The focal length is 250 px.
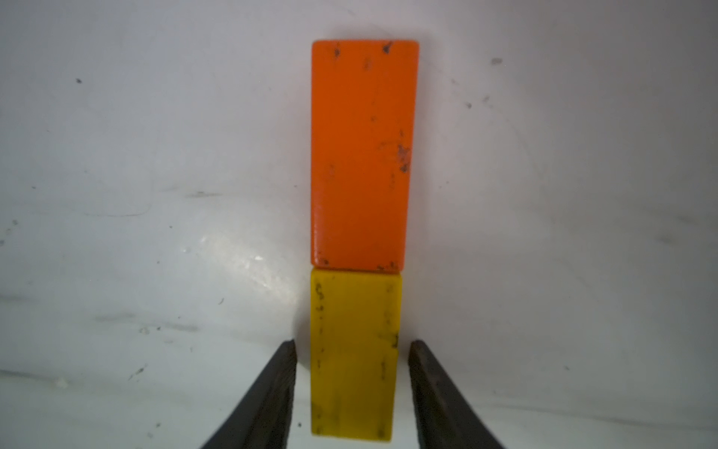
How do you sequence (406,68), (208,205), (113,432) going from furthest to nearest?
(113,432) > (208,205) > (406,68)

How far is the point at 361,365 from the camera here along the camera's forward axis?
8.1 centimetres

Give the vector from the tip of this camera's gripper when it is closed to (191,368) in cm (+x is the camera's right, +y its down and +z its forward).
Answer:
(-6.7, 0.9, 0.9)

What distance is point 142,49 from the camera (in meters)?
0.082

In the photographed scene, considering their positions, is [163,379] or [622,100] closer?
[622,100]

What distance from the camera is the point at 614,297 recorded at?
3.46 inches

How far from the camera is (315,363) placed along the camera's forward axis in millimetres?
83

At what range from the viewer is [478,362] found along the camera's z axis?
0.096 metres

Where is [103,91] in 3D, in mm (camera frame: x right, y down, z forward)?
(-84, -40, 85)

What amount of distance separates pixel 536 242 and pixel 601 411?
0.230 ft

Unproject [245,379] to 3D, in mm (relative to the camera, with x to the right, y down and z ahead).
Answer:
(-43, 63, 104)

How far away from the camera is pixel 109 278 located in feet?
0.324

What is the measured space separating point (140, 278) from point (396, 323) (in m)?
0.099

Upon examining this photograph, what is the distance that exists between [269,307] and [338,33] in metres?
0.092

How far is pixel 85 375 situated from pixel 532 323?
0.604ft

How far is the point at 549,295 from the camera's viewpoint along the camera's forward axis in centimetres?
8.9

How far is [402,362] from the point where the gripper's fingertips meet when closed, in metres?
0.020

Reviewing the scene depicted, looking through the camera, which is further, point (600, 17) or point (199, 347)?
point (199, 347)

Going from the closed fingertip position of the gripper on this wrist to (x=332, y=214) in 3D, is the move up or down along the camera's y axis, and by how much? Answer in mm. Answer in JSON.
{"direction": "up", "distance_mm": 51}

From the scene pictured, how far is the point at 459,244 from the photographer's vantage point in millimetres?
88

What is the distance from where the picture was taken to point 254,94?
0.271 ft

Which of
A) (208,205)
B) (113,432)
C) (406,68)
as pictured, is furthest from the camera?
(113,432)

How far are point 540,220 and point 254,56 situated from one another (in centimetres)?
10.7

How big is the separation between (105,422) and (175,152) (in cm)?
12.0

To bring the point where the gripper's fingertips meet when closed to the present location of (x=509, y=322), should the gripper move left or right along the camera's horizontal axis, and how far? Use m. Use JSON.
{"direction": "right", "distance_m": 0.058}

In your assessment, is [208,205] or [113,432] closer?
[208,205]

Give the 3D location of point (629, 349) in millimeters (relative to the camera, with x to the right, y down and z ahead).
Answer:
(101, 45, 91)
